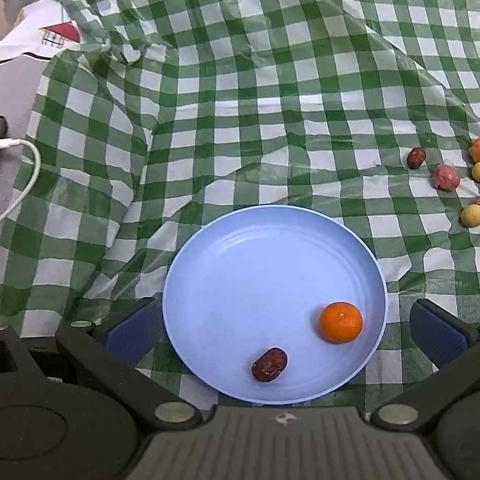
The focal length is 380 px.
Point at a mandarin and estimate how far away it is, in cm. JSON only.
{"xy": [341, 322], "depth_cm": 30.4}
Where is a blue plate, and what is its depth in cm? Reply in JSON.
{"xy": [249, 256], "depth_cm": 36.6}
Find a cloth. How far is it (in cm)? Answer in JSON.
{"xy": [300, 47], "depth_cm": 52.5}
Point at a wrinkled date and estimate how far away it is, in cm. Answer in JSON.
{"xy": [270, 364], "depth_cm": 28.4}
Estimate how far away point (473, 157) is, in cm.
46.1
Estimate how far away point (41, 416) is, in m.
0.05
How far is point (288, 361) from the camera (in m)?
0.30
